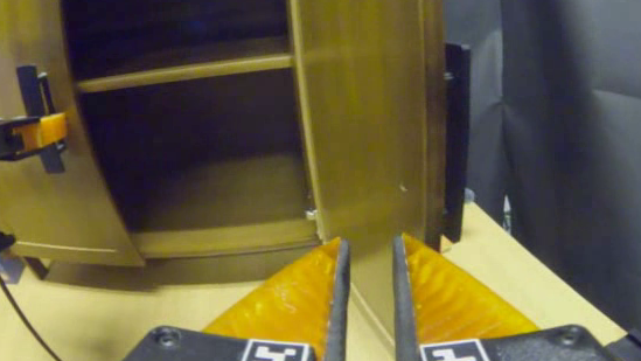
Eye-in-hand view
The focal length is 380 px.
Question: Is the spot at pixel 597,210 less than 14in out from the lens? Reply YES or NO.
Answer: NO.

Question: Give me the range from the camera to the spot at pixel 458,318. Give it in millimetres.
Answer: 91mm.

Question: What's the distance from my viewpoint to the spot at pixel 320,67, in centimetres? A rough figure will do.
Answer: 28cm.

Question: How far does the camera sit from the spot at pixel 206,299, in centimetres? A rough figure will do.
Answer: 52cm.

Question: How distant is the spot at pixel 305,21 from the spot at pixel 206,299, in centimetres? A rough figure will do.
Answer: 45cm.

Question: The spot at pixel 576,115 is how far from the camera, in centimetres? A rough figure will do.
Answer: 66cm.

